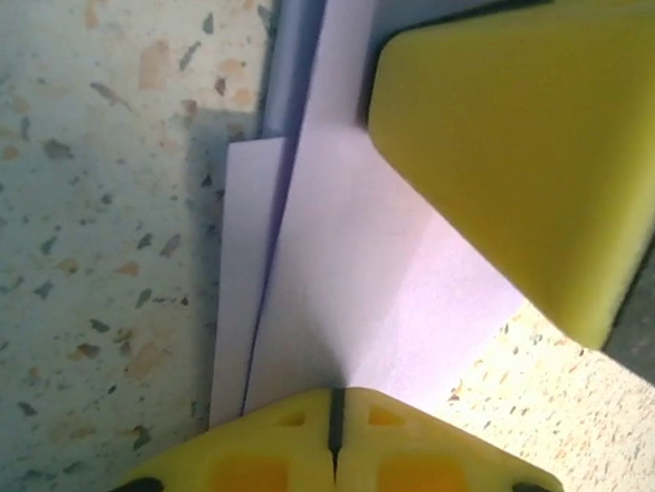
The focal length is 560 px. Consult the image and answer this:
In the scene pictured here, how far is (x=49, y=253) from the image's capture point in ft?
0.193

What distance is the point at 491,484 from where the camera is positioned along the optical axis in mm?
63

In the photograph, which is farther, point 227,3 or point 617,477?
point 617,477

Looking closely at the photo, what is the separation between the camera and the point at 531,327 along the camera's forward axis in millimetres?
130

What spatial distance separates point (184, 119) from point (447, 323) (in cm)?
6.7

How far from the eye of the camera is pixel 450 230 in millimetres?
98

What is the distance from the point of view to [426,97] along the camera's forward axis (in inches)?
2.57

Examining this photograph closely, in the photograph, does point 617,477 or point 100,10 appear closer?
point 100,10

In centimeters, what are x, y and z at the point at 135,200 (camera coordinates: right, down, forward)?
(-2.2, -0.5, 6.3)

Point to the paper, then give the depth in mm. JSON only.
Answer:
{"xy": [356, 304], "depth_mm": 90}

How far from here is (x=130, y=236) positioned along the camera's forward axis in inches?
2.51

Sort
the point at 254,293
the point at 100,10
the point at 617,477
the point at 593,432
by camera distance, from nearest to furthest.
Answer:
the point at 100,10
the point at 254,293
the point at 593,432
the point at 617,477

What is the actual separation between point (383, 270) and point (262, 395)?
0.090 feet

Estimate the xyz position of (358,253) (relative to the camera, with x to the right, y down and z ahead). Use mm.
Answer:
(5, 1, 86)

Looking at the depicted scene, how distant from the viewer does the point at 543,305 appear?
5.8 cm

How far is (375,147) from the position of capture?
0.263ft

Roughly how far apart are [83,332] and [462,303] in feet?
0.228

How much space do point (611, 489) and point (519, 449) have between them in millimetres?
91
